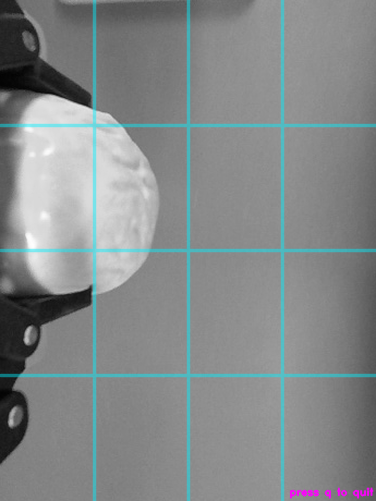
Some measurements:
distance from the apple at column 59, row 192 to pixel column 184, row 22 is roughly 0.464 metres
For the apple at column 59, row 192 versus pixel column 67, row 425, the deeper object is pixel column 67, row 425.
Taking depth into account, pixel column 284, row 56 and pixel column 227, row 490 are 0.530 metres apart.
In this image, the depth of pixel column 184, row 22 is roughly 0.500 metres.
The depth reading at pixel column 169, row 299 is 0.532 metres.
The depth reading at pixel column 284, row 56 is 0.477 metres.
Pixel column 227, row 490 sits 0.534 metres from the camera.
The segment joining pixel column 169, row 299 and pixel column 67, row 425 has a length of 0.219 metres.
